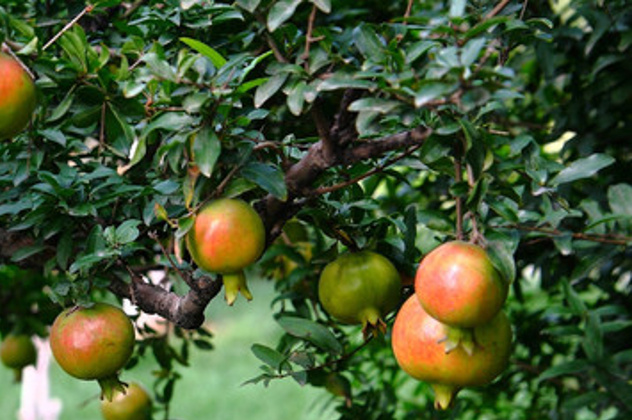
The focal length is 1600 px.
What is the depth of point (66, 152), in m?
1.472
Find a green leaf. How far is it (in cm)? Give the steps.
Pixel: (583, 168)
Opposite edges: (552, 182), (611, 157)
Apparent span = √((611 - 552)² + (182 - 157)²) = 64 px
Actual span ≈ 5.1 cm
Distance from the camera = focal length × actual span / apparent span = 1600 × 5.1 / 64 = 127.5 cm
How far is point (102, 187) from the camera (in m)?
1.396
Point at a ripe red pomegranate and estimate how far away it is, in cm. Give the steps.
Pixel: (444, 360)
Opposite edges: (392, 340), (508, 363)
Apparent span = √((508 - 392)² + (363 - 340)²) = 118 px
Actual span ≈ 8.6 cm
Distance from the camera = focal length × actual span / apparent span = 1600 × 8.6 / 118 = 116.6 cm
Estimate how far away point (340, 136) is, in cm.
118.1
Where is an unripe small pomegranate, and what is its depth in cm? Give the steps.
Pixel: (360, 289)
Opposite edges: (319, 280), (401, 298)
Apparent span = √((401 - 319)² + (298 - 280)²) = 84 px
Actual span ≈ 6.8 cm
Distance from the camera = focal length × actual span / apparent span = 1600 × 6.8 / 84 = 129.5 cm
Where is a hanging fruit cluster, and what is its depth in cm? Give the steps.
Pixel: (454, 323)
Opposite edges: (442, 408), (463, 241)
Apparent span = √((463 - 442)² + (408 - 241)²) = 168 px
Actual span ≈ 12.1 cm
Distance from the camera = focal length × actual span / apparent span = 1600 × 12.1 / 168 = 115.2 cm
